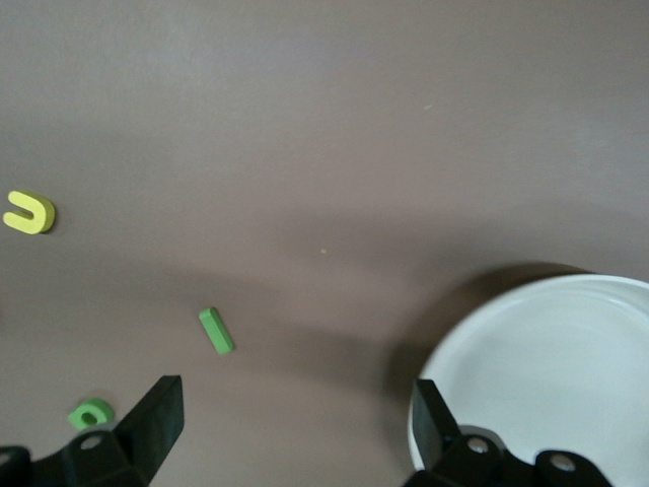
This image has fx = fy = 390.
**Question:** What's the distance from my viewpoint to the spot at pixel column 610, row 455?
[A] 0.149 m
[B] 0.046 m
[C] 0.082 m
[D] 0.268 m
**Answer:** D

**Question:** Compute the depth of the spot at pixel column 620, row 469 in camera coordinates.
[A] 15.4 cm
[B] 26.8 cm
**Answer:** B

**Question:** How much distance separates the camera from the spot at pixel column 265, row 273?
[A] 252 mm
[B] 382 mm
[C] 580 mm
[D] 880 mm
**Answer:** A

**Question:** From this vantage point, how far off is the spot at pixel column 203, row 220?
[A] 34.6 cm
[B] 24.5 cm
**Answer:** B

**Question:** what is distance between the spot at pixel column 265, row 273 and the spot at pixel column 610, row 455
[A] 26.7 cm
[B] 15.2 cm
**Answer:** A

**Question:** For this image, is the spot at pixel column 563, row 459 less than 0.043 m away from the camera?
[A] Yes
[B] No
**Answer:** B

